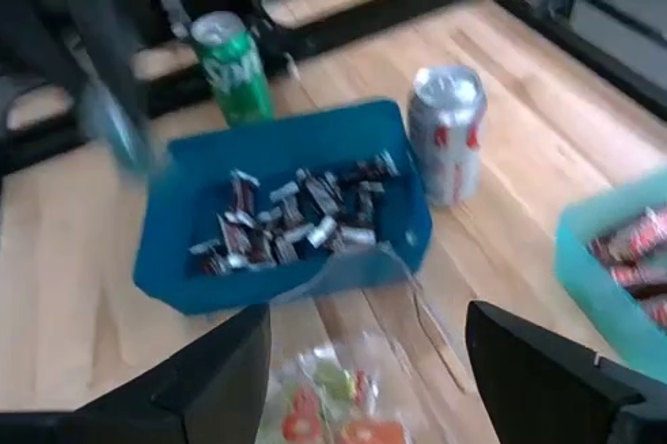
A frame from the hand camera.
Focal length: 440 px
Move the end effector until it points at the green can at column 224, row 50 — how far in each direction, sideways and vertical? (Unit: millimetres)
The alignment correction needed for the green can at column 224, row 50 in the gripper's frame is 126 mm left and 84 mm up.
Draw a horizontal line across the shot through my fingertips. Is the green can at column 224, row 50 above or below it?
In the shot, the green can at column 224, row 50 is above the fingertips.
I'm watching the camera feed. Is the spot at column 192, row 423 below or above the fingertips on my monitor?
In the picture, the spot at column 192, row 423 is below the fingertips.
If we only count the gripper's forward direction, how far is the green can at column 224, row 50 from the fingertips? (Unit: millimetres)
The forward offset of the green can at column 224, row 50 from the gripper's fingertips along the approach axis is 410 mm.
